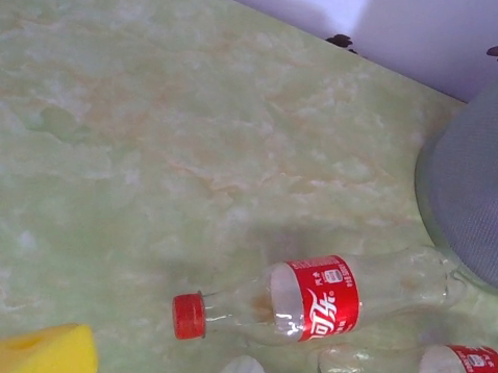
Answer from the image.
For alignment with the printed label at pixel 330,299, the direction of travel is right.
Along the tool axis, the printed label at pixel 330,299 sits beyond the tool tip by 150mm.
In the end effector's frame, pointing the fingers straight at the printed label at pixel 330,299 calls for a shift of 23mm to the right and 137mm down.
